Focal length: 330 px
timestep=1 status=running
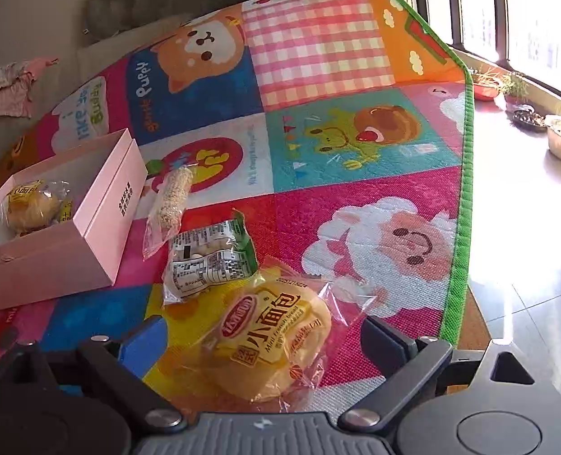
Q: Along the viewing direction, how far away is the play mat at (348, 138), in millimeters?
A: Approximately 381 mm.
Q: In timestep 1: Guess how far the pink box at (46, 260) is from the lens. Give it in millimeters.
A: Approximately 229 mm.
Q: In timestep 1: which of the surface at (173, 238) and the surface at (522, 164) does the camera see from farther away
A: The surface at (522, 164).
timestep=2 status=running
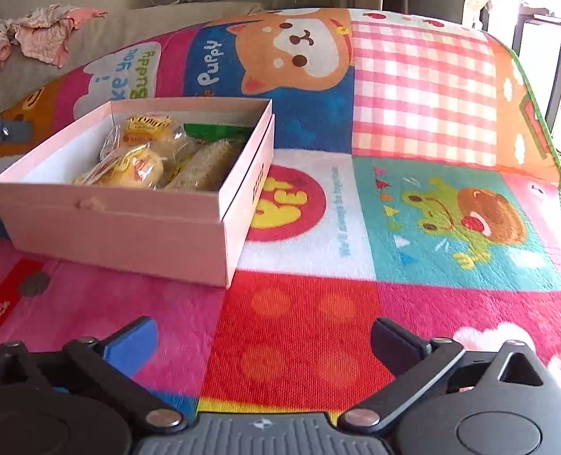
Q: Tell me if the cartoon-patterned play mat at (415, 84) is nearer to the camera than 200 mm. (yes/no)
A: No.
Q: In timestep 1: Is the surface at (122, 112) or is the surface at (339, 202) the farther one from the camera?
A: The surface at (122, 112).
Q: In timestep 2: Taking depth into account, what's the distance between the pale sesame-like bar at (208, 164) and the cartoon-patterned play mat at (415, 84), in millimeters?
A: Approximately 267 mm.
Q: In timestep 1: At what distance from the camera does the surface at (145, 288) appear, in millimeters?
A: Approximately 243 mm.
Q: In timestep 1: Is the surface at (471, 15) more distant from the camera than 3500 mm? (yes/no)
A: No.
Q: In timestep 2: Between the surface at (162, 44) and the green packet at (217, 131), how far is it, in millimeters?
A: Approximately 202 mm.
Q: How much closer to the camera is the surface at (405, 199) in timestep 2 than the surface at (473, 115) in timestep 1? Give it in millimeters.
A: 56 mm.
